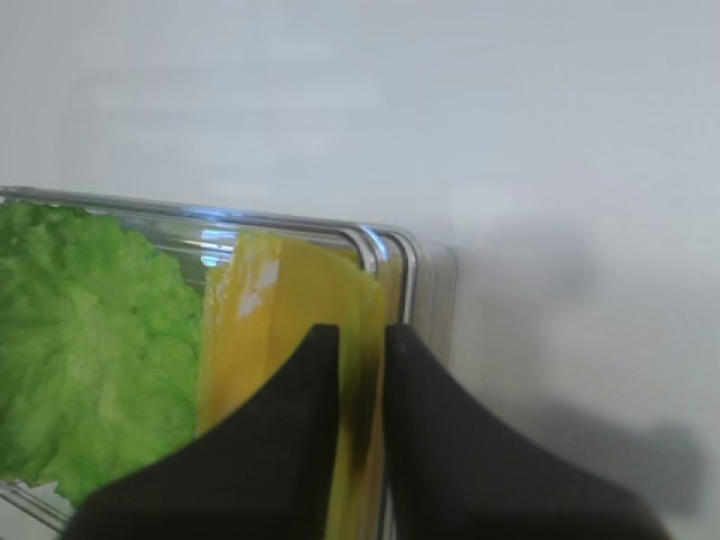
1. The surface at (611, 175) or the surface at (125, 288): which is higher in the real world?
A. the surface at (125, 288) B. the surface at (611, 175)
A
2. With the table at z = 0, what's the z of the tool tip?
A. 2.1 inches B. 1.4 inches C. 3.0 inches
C
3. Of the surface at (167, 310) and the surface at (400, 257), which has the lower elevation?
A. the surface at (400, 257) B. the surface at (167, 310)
B
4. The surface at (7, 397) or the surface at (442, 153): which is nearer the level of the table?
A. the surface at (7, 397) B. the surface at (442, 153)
B
